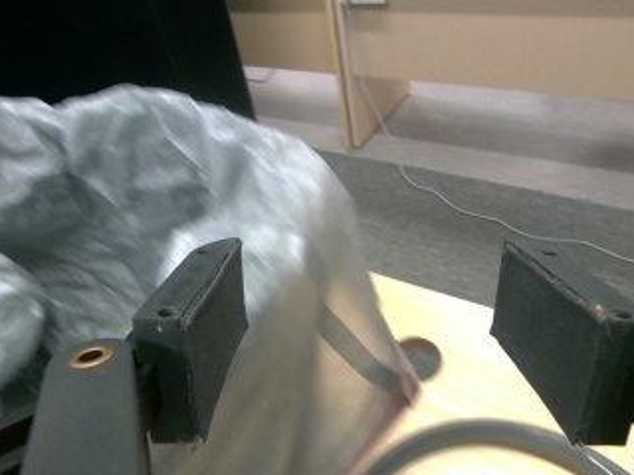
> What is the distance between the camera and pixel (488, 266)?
About 4.2 feet.
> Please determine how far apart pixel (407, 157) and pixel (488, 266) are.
About 2.2 feet.
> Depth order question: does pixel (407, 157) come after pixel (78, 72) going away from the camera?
Yes.
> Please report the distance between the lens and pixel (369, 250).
About 4.6 feet.
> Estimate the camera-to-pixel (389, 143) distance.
About 6.1 feet.
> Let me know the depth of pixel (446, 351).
About 1.3 feet.
